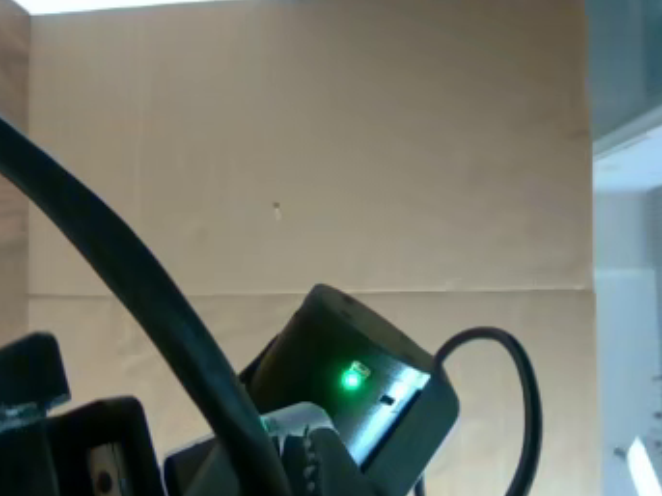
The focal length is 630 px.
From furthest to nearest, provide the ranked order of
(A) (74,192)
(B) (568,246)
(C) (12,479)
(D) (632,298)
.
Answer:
(D) (632,298) > (B) (568,246) > (C) (12,479) > (A) (74,192)

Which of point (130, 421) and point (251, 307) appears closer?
point (130, 421)

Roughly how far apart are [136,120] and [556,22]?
0.57 meters

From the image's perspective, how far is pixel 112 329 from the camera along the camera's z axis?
85.4 cm

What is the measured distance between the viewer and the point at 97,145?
855 mm

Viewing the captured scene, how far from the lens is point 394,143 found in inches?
32.91

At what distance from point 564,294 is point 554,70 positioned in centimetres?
28.8

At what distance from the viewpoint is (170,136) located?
33.45 inches

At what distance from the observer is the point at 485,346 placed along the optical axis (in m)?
0.83

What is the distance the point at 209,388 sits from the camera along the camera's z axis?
0.250ft

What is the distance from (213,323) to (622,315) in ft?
10.11

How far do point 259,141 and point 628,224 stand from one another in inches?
120.26

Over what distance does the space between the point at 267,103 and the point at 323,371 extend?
67.9 centimetres

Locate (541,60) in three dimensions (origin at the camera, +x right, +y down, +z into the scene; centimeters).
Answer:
(26.9, -24.1, 82.7)

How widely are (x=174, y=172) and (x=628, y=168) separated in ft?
7.78

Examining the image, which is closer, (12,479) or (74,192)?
(74,192)

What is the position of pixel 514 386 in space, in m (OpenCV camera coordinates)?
(0.234, 0.179, 0.833)

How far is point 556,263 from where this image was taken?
0.83 meters

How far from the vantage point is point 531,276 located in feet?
2.72

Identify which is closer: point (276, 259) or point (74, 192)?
point (74, 192)

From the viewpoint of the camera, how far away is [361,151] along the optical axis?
837 mm

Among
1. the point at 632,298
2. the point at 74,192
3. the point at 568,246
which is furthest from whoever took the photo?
the point at 632,298

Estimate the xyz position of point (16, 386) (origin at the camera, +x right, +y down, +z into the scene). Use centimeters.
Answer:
(-7.9, 3.5, 15.0)
